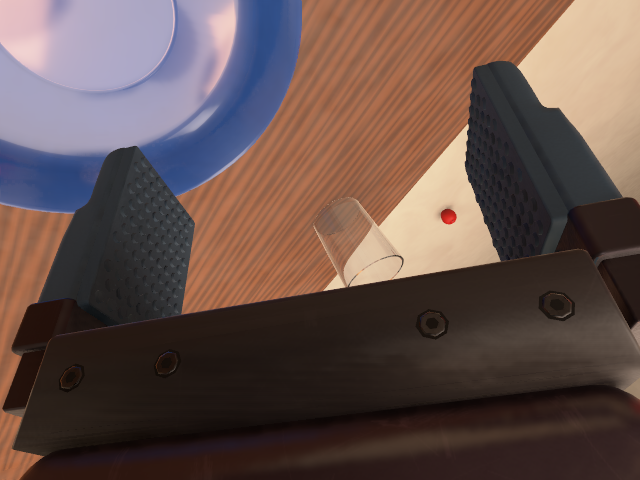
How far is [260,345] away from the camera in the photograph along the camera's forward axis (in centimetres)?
6.7

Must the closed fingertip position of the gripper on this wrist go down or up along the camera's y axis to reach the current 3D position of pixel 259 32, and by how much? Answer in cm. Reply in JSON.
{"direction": "up", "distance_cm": 11.0}

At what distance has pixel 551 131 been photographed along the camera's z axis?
87 mm

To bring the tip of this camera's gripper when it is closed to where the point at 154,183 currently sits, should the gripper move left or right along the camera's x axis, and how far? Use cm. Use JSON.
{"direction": "left", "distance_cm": 4.7}

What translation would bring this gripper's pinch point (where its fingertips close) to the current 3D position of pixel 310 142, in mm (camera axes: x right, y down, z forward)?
(-7, -71, 283)

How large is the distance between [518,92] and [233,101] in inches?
9.56

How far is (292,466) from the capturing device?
0.180ft

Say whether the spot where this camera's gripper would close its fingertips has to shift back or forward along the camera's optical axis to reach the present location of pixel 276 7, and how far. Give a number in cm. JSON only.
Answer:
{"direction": "forward", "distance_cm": 12.3}

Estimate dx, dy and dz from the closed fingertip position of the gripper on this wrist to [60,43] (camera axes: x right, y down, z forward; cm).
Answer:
(-15.0, -9.0, 11.6)

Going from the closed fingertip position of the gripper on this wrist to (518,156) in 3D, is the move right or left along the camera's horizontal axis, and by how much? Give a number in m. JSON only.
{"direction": "right", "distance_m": 0.044}

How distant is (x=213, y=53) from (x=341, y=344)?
272 mm

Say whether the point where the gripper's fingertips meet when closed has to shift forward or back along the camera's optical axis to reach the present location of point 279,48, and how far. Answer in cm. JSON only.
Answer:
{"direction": "forward", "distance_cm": 14.0}

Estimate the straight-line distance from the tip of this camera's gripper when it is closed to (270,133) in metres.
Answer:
0.264

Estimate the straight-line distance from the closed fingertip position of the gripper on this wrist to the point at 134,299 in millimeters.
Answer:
65

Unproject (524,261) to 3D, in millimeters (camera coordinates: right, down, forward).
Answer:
(32, 3, 65)

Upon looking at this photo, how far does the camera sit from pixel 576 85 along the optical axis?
6.912 feet

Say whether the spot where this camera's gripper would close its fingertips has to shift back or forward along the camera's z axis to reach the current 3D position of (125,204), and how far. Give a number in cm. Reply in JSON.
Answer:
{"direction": "back", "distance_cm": 1.9}

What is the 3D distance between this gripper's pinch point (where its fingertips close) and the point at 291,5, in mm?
161

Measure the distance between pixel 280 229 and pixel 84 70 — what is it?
10.90 inches

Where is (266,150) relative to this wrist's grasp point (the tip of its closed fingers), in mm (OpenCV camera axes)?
(-48, -59, 264)
